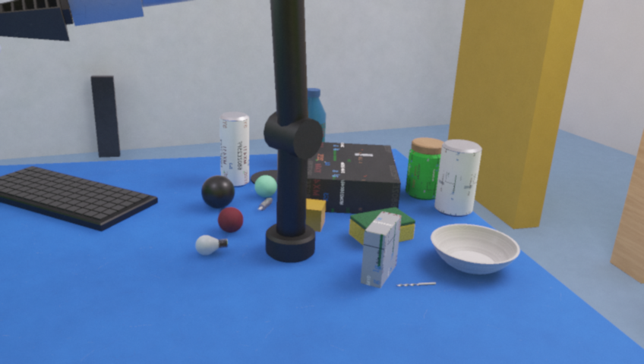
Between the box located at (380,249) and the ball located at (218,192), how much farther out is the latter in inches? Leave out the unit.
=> 8.1
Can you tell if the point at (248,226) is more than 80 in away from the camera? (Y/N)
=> N
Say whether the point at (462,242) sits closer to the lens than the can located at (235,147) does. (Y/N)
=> Y
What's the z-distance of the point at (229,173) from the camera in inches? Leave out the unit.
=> 41.5
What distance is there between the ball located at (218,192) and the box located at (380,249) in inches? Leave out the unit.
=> 13.0
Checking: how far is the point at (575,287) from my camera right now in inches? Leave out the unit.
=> 99.4
